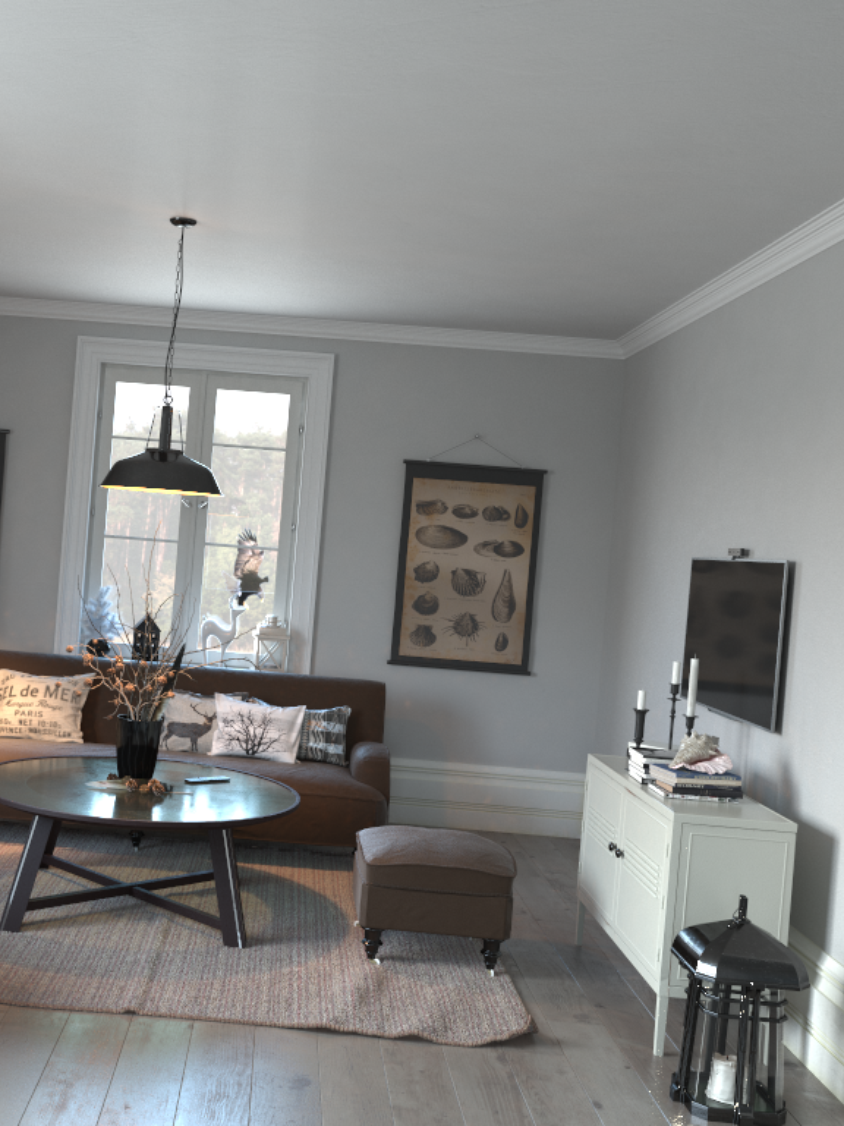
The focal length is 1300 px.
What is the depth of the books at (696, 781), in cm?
438.1
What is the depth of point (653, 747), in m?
5.019
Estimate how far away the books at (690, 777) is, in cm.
437.6
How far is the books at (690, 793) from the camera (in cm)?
439.0
